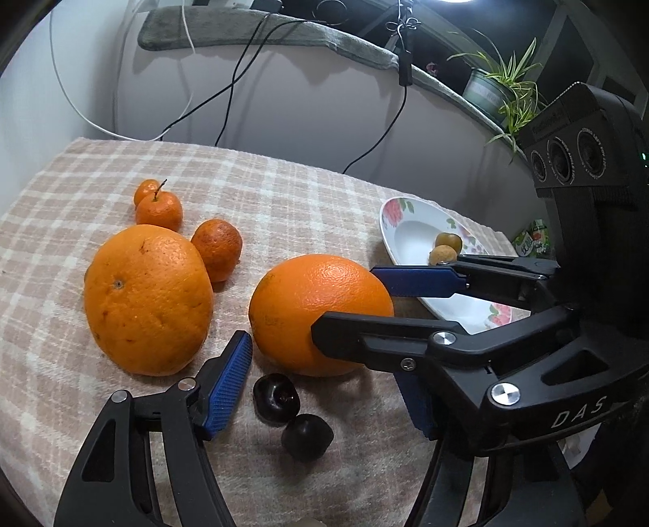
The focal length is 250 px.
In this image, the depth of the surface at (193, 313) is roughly 9.5cm.
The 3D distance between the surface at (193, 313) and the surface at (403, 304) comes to 16.3cm.
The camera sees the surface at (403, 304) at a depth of 20.1cm.
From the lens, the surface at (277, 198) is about 23.1cm away.
